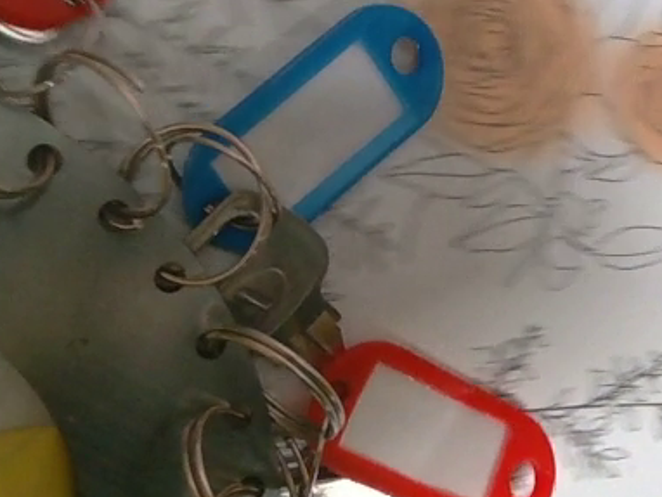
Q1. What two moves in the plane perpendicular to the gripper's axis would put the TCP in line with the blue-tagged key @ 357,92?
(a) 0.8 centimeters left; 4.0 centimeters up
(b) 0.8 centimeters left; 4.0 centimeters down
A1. a

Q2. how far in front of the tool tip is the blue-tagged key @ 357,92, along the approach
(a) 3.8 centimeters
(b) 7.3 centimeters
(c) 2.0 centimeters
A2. a

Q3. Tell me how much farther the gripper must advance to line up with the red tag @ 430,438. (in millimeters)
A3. 18 millimeters

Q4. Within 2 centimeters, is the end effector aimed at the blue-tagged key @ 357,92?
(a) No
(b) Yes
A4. a

